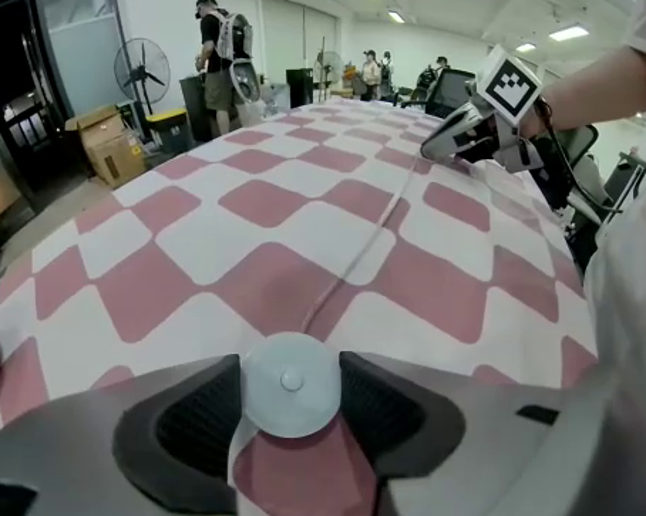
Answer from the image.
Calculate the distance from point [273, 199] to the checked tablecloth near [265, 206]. Estimated: 1.6 cm.
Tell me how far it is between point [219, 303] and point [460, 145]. Around 35.5 cm.
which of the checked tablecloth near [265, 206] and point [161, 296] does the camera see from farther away My answer is the checked tablecloth near [265, 206].
